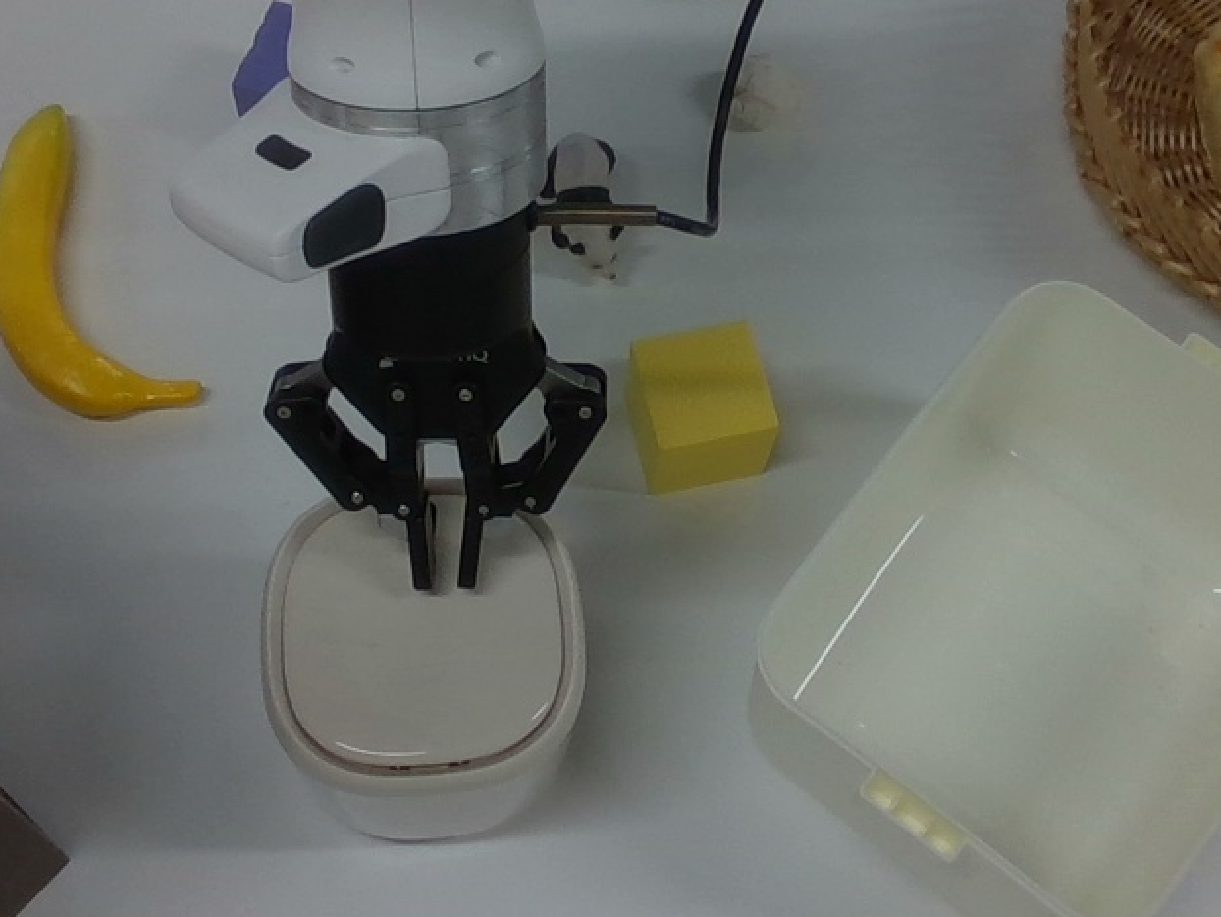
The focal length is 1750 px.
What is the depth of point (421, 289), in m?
0.606
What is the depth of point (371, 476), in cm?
69.2
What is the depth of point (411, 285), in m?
0.606
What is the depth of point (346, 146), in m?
0.565
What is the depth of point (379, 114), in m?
0.563
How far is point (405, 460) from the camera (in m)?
0.671
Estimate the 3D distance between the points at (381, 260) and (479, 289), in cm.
3.6
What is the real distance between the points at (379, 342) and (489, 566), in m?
0.132
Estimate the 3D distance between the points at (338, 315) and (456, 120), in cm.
10.2
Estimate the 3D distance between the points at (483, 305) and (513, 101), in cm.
7.8
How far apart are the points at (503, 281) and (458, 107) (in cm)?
7.8
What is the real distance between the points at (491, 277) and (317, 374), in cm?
9.2
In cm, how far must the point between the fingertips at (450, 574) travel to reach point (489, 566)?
2.1
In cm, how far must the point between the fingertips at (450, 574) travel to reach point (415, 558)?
2.4
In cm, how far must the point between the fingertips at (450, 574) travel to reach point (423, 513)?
3.3
